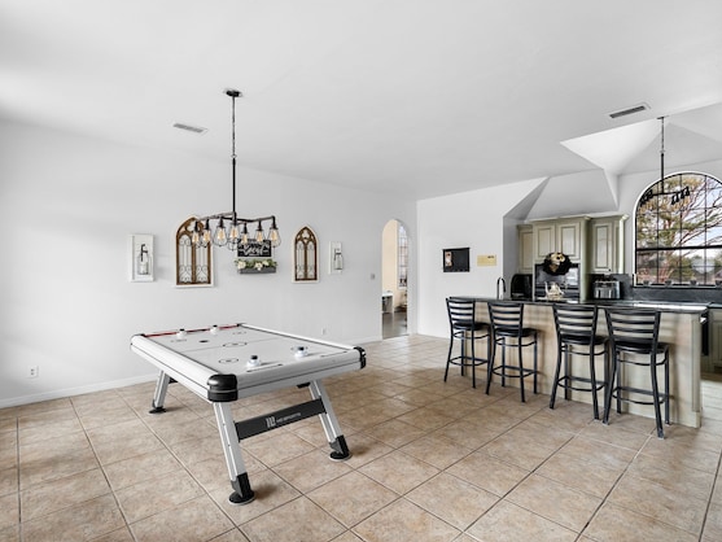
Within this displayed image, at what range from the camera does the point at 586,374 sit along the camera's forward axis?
423 centimetres

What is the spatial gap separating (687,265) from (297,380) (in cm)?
625

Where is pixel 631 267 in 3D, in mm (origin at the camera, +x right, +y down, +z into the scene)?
(4282, -54, 6479)

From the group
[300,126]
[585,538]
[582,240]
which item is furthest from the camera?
[582,240]

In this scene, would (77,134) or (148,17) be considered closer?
(148,17)

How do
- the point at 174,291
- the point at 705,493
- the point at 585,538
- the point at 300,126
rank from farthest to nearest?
1. the point at 174,291
2. the point at 300,126
3. the point at 705,493
4. the point at 585,538

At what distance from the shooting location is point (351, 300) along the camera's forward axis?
284 inches

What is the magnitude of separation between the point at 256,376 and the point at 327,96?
2378 mm

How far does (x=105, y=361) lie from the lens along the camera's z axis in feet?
15.5

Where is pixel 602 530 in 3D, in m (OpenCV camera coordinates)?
(1.28, 1.38, 2.18)

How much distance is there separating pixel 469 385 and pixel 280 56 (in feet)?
12.8

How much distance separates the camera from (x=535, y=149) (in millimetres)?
5048

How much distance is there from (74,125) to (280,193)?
2.70 meters

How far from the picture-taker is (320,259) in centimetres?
677

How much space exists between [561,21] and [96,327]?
518 centimetres

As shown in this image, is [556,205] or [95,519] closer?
[95,519]

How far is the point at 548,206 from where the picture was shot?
7127mm

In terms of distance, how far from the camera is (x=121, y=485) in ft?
8.82

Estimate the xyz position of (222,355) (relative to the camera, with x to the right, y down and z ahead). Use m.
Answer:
(-1.07, 0.66, 3.20)

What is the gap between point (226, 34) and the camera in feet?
8.40

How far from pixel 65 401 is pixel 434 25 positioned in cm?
491

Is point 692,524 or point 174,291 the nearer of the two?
point 692,524

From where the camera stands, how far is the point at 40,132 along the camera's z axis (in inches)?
170
